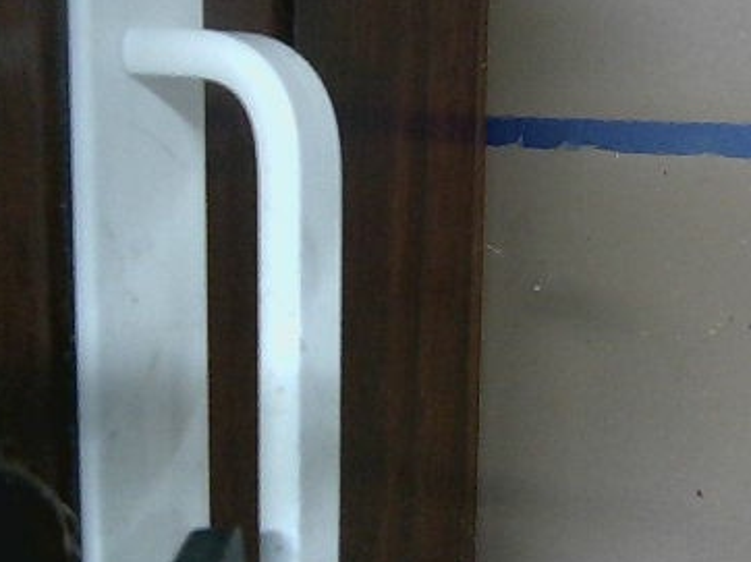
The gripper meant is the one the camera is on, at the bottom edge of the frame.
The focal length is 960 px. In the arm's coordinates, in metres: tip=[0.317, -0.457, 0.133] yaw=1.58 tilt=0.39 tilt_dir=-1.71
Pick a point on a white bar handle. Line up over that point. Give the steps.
White bar handle: pixel (137, 44)
Where the gripper would land: (676, 365)
Gap right in the picture ≈ -0.048 m
Gap up in the picture ≈ 0.082 m
Picture right, in the arm's axes = (cos(yaw), sin(yaw)) = (cos(1.58), sin(1.58)) = (-0.009, 1.000)
Picture up, in the arm's axes = (-sin(yaw), cos(yaw)) = (-1.000, -0.009)
Move = gap right × picture right + gap up × picture up = -0.048 × (-0.009, 1.000) + 0.082 × (-1.000, -0.009) = (-0.082, -0.049) m
Goal = tip + move = (0.317, -0.457) + (-0.082, -0.049) = (0.235, -0.506) m
Distance to move = √((-0.082)² + (-0.049)²) = 0.096 m
Lined up before the move (within 0.02 m)? 0.096 ≥ 0.02, so no
